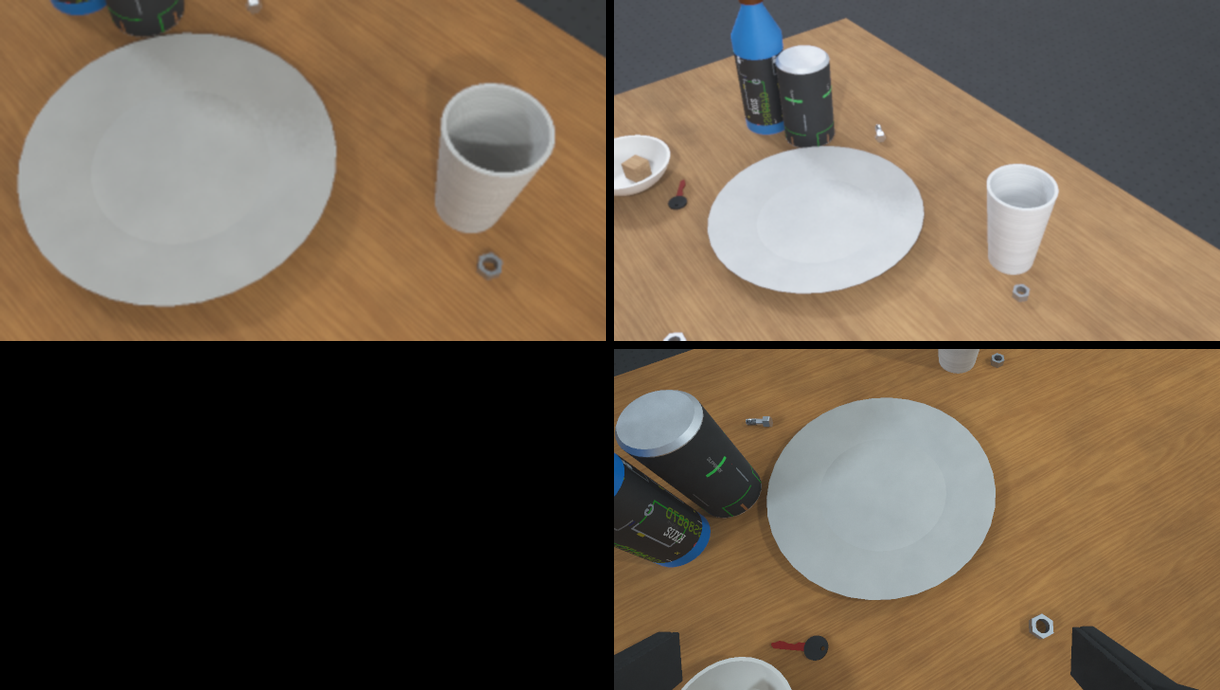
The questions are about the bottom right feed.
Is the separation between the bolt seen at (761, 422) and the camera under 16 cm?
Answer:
nope
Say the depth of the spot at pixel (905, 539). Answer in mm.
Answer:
Approximately 350 mm.
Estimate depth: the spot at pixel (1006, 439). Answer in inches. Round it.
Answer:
Somewhere near 16 in.
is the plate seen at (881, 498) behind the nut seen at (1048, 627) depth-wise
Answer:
yep
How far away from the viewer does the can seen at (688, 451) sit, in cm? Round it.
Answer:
That's 26 cm.
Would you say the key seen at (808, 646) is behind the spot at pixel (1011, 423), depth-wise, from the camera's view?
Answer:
nope
